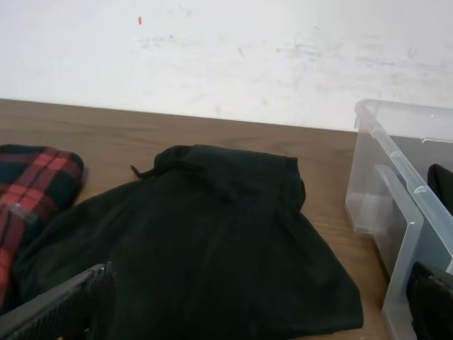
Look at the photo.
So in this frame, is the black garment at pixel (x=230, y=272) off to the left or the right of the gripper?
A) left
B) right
A)
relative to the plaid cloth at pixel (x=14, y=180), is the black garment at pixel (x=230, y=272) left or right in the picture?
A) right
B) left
A)
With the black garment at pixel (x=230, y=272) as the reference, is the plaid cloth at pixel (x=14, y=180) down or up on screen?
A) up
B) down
A)
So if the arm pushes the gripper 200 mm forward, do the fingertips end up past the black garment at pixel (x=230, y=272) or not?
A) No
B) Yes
B)
